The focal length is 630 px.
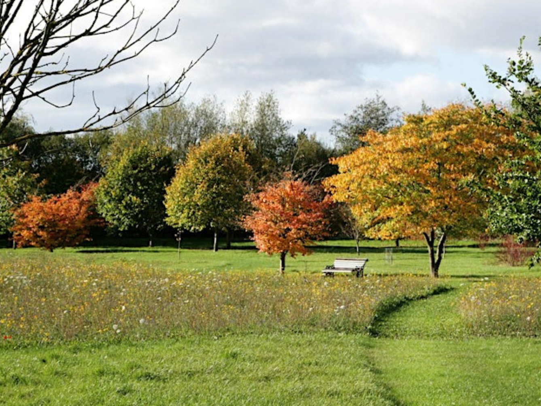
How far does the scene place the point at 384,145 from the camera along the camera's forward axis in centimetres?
2452

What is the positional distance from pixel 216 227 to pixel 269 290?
86.1 feet

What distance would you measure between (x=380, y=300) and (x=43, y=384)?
10334mm

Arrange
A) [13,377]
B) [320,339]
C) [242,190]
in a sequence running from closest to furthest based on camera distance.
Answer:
[13,377] < [320,339] < [242,190]

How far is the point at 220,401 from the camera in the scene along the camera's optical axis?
831 cm

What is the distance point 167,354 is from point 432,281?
1393 centimetres

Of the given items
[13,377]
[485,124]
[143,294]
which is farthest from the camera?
[485,124]

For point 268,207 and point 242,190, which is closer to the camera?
point 268,207

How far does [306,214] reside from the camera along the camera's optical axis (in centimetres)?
2472

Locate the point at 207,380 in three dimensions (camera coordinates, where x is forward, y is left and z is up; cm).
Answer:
(930, 91, -259)

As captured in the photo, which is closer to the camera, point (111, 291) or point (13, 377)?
point (13, 377)

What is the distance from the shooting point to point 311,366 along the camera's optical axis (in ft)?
33.3

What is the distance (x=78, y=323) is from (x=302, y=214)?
41.3ft

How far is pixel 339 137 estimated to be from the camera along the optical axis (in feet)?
210

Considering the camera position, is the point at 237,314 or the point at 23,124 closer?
the point at 237,314

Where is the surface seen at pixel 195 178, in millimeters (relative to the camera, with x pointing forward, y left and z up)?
(44464, 5227, 1711)

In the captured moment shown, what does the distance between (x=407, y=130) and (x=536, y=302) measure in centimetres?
1082

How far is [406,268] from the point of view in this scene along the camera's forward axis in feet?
99.2

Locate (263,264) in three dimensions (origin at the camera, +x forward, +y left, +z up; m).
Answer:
(32.79, 0.36, -3.17)

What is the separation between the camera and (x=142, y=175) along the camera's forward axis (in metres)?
48.6

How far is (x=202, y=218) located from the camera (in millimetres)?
43125

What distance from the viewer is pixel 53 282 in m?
19.0

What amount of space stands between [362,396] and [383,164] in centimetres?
1656
